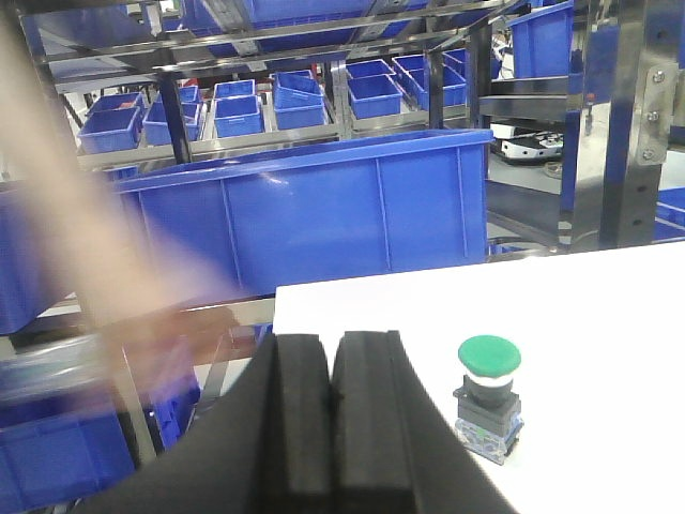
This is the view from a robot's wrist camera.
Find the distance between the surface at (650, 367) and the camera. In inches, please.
Around 15.5 inches.
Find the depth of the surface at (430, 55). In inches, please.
About 50.1 inches from the camera.
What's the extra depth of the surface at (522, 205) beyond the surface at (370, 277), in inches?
That's about 13.6 inches.
